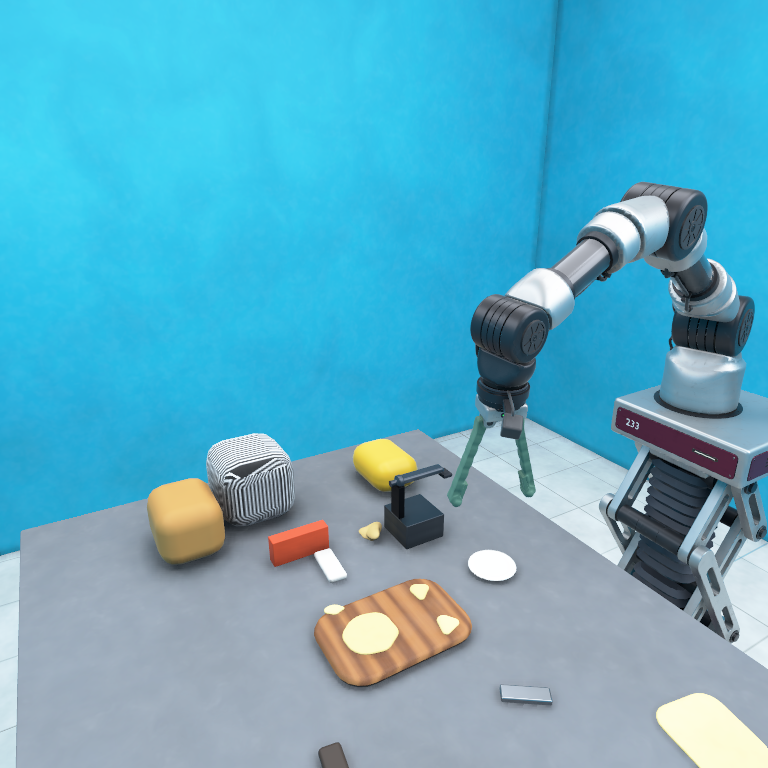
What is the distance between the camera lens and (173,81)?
2231 millimetres

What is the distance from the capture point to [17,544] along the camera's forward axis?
2.48 meters

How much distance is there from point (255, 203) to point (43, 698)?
2044 mm

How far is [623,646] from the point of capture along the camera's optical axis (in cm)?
103.0

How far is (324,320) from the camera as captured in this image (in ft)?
9.40

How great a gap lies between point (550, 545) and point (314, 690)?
0.61 m

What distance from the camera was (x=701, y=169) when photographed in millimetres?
2483

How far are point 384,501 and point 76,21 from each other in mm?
1969

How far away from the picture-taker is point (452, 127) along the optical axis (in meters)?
2.88

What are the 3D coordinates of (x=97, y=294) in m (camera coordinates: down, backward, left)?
(-0.357, -2.330, 1.142)

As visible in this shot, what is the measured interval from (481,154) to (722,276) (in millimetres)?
2228

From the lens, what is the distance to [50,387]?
2350 millimetres

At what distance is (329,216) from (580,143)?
137.2cm

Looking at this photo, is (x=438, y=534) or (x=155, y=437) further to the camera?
(x=155, y=437)

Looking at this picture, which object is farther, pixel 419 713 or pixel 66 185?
pixel 66 185

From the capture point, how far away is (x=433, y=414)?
3404mm

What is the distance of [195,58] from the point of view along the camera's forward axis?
2244mm

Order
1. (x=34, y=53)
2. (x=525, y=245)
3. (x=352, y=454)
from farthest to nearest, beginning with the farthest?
1. (x=525, y=245)
2. (x=34, y=53)
3. (x=352, y=454)

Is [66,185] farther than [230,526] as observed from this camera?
Yes

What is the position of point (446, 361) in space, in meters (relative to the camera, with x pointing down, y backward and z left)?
(-0.128, -3.329, -0.356)

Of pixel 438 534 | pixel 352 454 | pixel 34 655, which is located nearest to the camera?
pixel 34 655

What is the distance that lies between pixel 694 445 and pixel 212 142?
6.892 feet

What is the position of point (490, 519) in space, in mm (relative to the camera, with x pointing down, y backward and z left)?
(323, -1395, -254)
